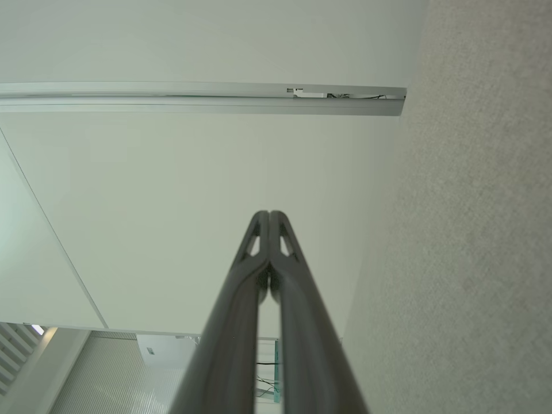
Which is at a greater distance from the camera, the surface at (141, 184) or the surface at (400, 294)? The surface at (141, 184)
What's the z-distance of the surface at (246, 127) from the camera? Around 68.8 centimetres
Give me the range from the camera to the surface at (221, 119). Around 67.9 centimetres
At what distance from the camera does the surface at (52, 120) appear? Around 68.1 centimetres
